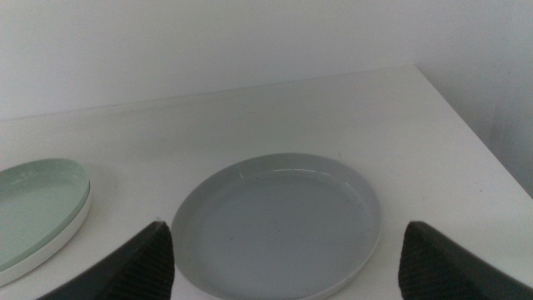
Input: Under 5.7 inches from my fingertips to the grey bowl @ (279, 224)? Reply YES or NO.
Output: NO.
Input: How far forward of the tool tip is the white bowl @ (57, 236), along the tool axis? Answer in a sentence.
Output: The white bowl @ (57, 236) lies ahead of the gripper tips, along the gripper axis, by 7.9 inches.
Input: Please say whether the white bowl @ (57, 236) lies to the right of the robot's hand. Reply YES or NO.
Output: NO.
